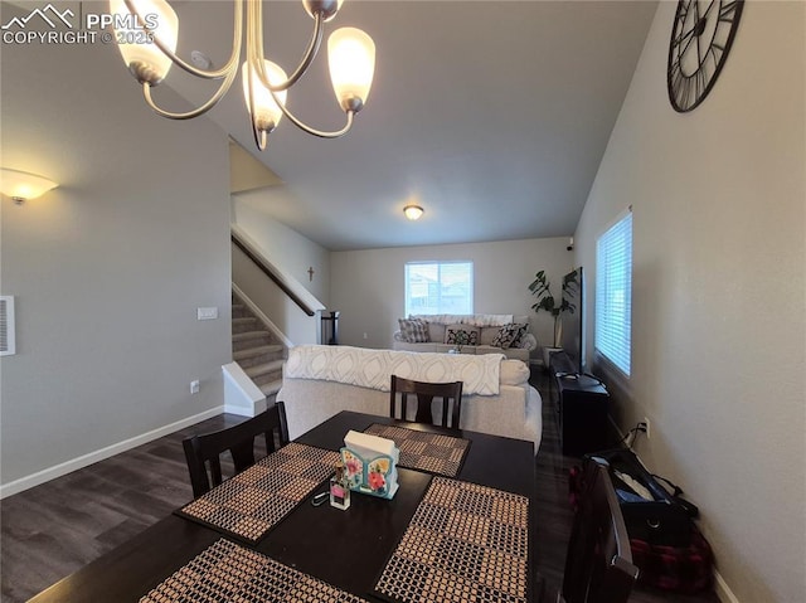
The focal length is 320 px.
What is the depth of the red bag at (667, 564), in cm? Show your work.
Edges: (633, 558), (714, 558)
Physical size ~ 34.5 cm
Size in pixels = 714 - 633 = 81 px
Distance from the camera = focal length * physical size / size in pixels = 320 * 34.5 / 81 = 136.3 cm
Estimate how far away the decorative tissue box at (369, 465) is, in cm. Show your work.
Edges: (369, 434), (369, 495)
Physical size ~ 18.2 cm
Size in pixels = 495 - 434 = 61 px
Distance from the camera = focal length * physical size / size in pixels = 320 * 18.2 / 61 = 95.5 cm
